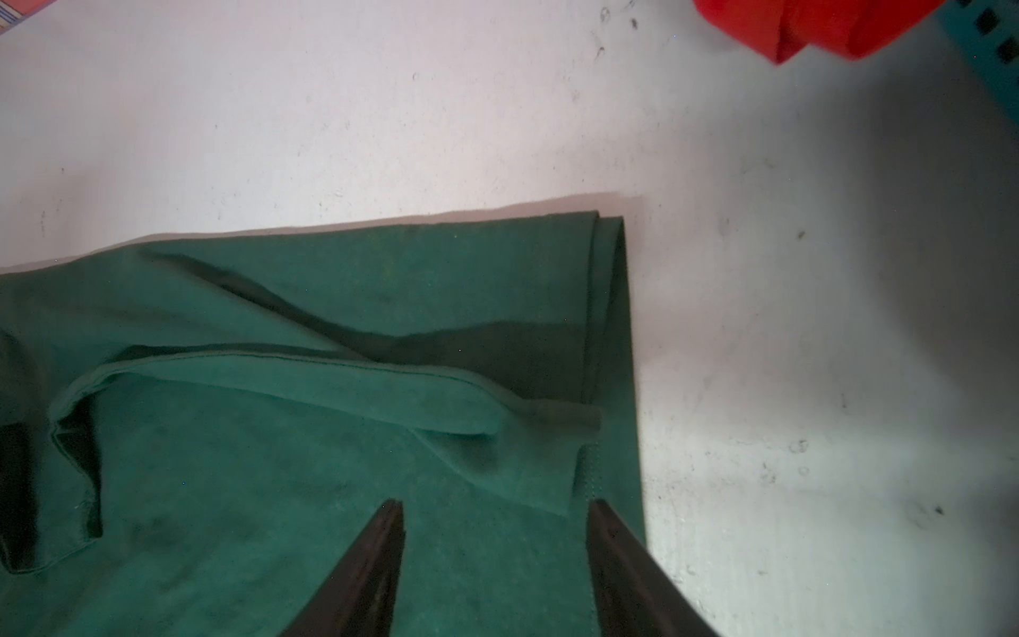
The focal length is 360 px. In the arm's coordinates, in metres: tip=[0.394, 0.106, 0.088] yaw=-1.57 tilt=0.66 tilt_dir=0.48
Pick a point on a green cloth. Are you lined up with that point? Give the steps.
Green cloth: pixel (242, 386)
Where the gripper would land if it went straight down: (542, 452)
Error right in the image ≈ -0.173 m
Error up in the image ≈ 0.025 m
Image right, in the arm's axes = (cos(yaw), sin(yaw)) = (cos(-1.57), sin(-1.57)) = (0.001, -1.000)
Image up, in the arm's axes = (-sin(yaw), cos(yaw)) = (1.000, 0.001)
Move = error right * image right + error up * image up = -0.173 * (0.001, -1.000) + 0.025 * (1.000, 0.001) = (0.025, 0.173) m
Target = tip + move = (0.394, 0.106) + (0.025, 0.173) = (0.419, 0.279) m
Length of the move = sqrt(0.025^2 + 0.173^2) = 0.175 m
Lined up (within 0.02 m)? 0.175 >= 0.02, so no
